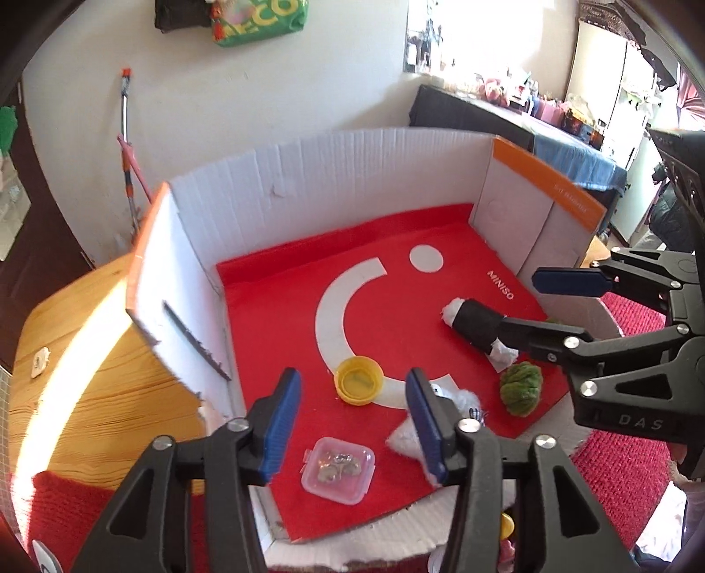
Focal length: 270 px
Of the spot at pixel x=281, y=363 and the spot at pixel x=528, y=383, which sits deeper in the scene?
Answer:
The spot at pixel x=281, y=363 is farther.
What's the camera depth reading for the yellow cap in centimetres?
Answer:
The depth is 16.5 cm.
